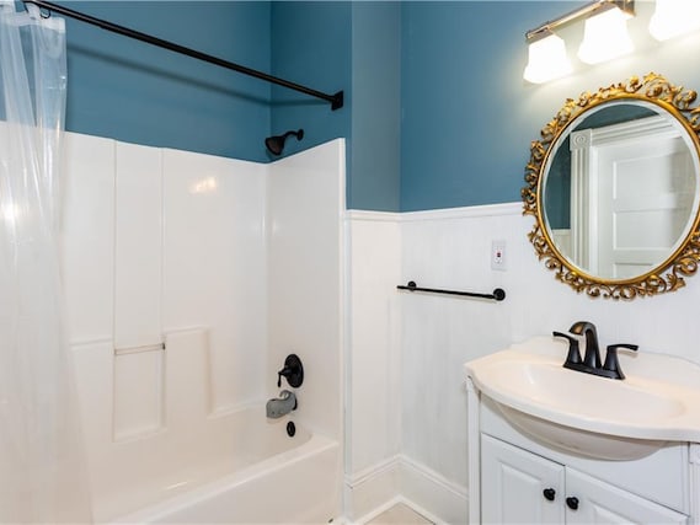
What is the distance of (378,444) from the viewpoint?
5.87 ft

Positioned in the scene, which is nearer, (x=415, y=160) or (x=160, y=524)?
(x=160, y=524)

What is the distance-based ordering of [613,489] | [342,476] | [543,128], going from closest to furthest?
[613,489] → [543,128] → [342,476]

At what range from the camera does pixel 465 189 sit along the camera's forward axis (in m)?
1.64

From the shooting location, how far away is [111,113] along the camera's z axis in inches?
67.3

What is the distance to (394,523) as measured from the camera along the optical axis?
1701 millimetres

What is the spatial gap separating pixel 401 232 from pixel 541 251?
0.66 m

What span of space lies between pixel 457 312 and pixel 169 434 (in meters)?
1.46

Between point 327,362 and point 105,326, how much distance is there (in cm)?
99

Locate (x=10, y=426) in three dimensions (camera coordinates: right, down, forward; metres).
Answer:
(-1.03, 0.49, 1.13)

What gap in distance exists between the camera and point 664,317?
45.3 inches

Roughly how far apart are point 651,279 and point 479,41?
3.63ft

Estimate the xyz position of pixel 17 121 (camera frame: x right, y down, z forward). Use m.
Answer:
(-1.03, -0.44, 1.16)

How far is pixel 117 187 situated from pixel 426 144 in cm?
141

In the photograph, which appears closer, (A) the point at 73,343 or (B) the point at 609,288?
(B) the point at 609,288

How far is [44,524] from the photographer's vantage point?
116 centimetres

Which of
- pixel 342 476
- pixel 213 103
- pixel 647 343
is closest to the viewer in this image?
pixel 647 343

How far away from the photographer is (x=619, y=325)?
124cm

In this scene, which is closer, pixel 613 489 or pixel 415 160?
pixel 613 489

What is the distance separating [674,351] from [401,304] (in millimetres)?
1004

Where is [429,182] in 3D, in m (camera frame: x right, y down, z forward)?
(0.36, -0.36, 1.78)

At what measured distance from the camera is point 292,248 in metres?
1.97

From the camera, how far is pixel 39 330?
1.18 meters
